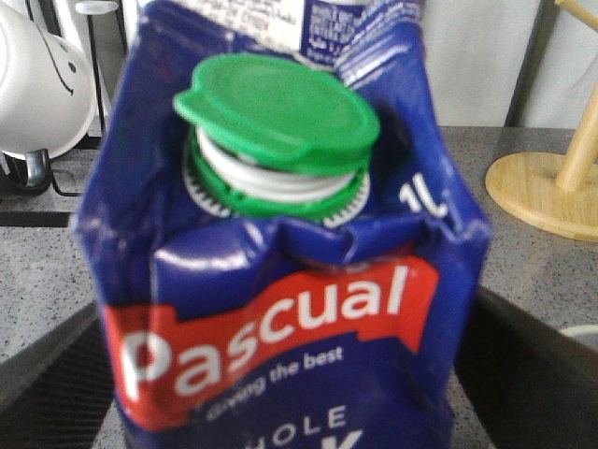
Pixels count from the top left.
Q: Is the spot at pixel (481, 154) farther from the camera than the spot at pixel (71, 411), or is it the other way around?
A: the spot at pixel (481, 154)
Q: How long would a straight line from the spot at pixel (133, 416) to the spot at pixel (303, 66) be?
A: about 6.2 centimetres
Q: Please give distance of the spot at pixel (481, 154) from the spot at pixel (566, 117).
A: about 13.5 centimetres
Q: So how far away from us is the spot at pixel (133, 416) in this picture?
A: about 6.8 centimetres
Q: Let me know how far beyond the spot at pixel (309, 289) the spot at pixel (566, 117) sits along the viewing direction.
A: about 46.1 centimetres
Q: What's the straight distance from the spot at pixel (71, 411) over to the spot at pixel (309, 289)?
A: about 4.7 centimetres
